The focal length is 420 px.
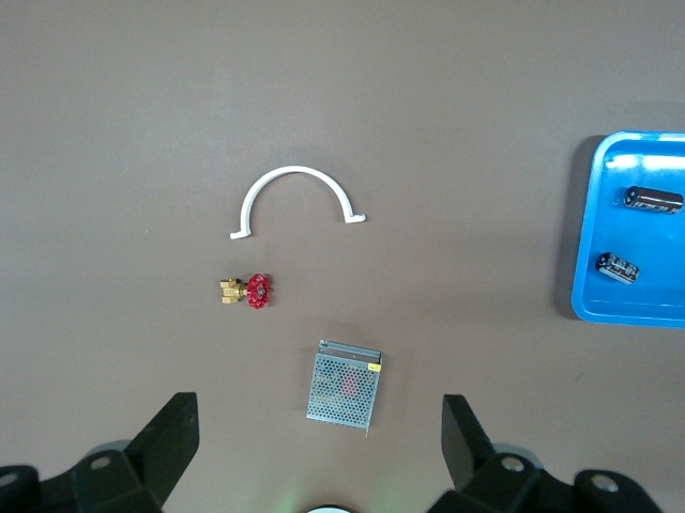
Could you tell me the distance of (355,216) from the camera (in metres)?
0.591

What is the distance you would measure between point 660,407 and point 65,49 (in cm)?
104.2

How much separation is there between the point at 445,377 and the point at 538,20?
524mm

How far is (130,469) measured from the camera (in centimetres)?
10.2

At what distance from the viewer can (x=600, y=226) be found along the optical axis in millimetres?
585

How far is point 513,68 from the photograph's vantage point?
560 millimetres

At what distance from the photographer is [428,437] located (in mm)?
671

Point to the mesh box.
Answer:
[345,385]

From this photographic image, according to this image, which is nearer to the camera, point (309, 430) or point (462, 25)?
point (462, 25)

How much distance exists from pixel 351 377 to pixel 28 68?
66.7cm

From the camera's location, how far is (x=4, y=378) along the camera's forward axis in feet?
2.340

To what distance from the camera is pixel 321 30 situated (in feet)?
1.870

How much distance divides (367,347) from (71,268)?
496 millimetres

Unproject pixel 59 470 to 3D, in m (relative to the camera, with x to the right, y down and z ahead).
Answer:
(-0.516, 0.379, 0.741)

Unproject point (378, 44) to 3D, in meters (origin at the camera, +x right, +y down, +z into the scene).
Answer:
(0.045, -0.299, 0.567)

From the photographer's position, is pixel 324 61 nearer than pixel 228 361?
Yes

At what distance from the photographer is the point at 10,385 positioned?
2.346ft

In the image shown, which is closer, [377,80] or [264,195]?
[377,80]
